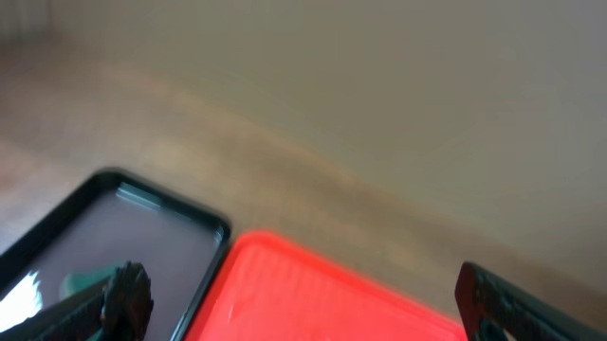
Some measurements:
Q1. Compared with pixel (x=52, y=193), is pixel (x=459, y=20) closer to the camera? Return a boolean.
A1. False

Q2. Pixel (x=352, y=147) is it farther from camera than pixel (x=387, y=281)? Return a boolean.
A2. True

Q3. distance from camera to pixel (x=521, y=188)? Roughly is fine.
A3. In this image, the depth of pixel (x=521, y=188) is roughly 60 centimeters.

Q4. Tell me the distance between the camera and pixel (x=323, y=149). Roughly is fine.
A4. Pixel (x=323, y=149) lies at roughly 63 centimeters from the camera.

Q5. is pixel (x=336, y=282) further away than 100 centimeters from cam
Return a boolean.
A5. False

Q6. Tell me how far it is between pixel (x=459, y=20) and pixel (x=387, y=281). Roughly is fine.
A6. Measured point to point, pixel (x=459, y=20) and pixel (x=387, y=281) are 41 centimeters apart.

